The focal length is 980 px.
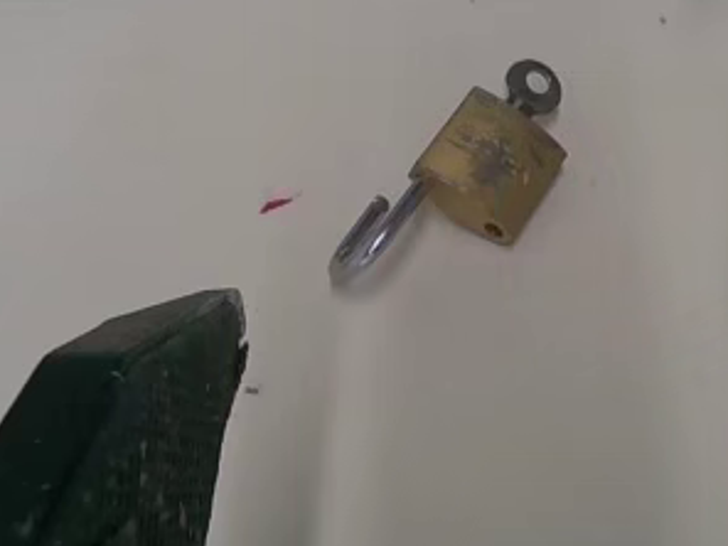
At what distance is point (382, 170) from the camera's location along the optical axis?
0.211m

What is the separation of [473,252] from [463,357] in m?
0.023

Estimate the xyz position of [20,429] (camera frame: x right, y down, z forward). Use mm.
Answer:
(-24, 11, 73)

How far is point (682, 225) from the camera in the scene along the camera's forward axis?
187 millimetres

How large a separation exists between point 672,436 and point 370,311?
63mm

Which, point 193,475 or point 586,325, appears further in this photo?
point 586,325

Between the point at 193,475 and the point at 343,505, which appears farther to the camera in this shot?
the point at 343,505

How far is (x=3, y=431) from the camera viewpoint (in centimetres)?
7.3

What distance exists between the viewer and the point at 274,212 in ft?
0.699

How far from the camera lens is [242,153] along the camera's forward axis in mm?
224

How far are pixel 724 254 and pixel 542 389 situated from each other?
0.045 m

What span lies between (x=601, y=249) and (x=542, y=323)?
0.020m

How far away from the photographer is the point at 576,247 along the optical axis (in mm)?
190

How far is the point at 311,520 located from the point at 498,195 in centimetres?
6.9

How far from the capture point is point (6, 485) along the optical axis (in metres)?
0.068

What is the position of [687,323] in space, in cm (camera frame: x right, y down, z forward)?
(6.0, 1.0, 17.6)

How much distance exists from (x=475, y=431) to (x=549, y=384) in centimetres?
1.6

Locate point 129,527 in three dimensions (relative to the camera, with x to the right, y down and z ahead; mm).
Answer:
(-17, 19, 75)

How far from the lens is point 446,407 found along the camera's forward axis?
179 millimetres

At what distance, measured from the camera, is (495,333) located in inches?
7.26
